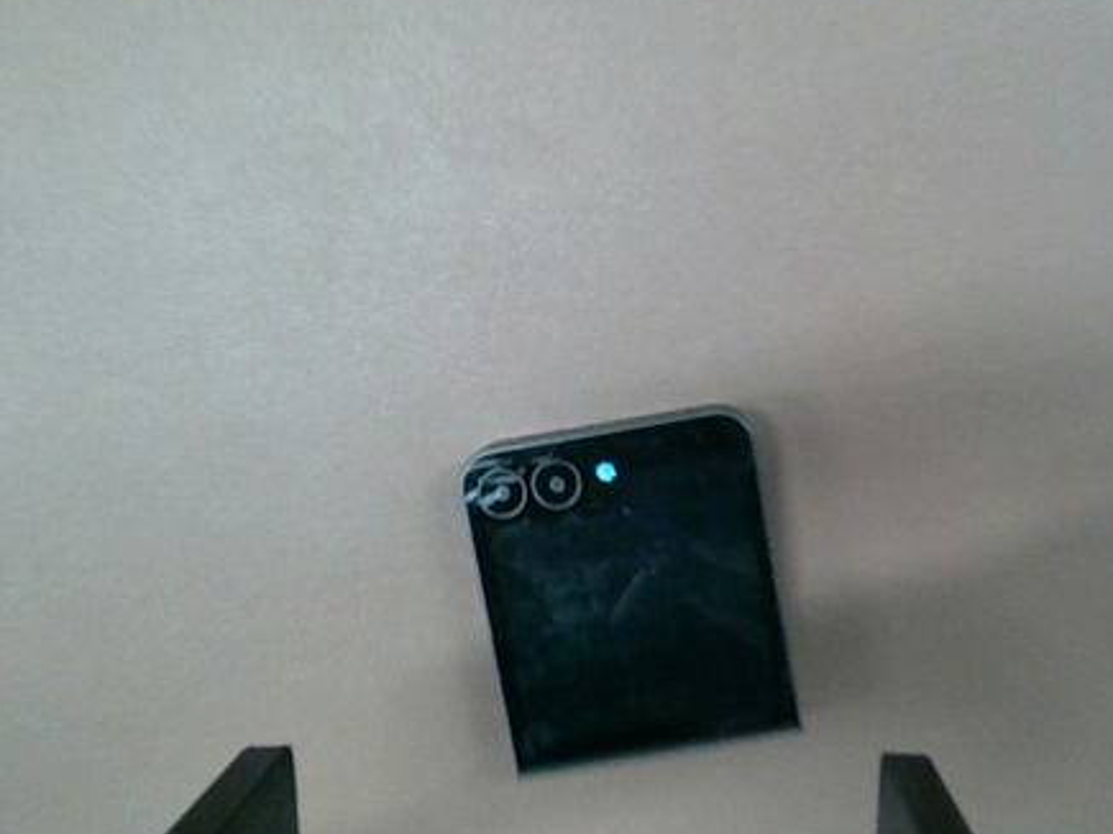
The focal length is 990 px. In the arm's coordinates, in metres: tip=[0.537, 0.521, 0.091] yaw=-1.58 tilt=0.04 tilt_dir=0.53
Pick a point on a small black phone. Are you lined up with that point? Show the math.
Small black phone: at (617, 530)
Going straight down, the gripper lands at: (621, 634)
Error right in the image ≈ 0.000 m
Error up in the image ≈ 0.026 m
Image right, in the arm's axes = (cos(yaw), sin(yaw)) = (cos(-1.58), sin(-1.58)) = (-0.009, -1.000)
Image up, in the arm's axes = (-sin(yaw), cos(yaw)) = (1.000, -0.009)
Move = error right · image right + error up · image up = 0.000 · (-0.009, -1.000) + 0.026 · (1.000, -0.009) = (0.026, 0.000) m
Goal = tip + move = (0.537, 0.521) + (0.026, 0.000) = (0.563, 0.521) m
Length of the move = √(0.026² + 0.000²) = 0.026 m
Lined up (within 0.02 m)? 0.026 ≥ 0.02, so no
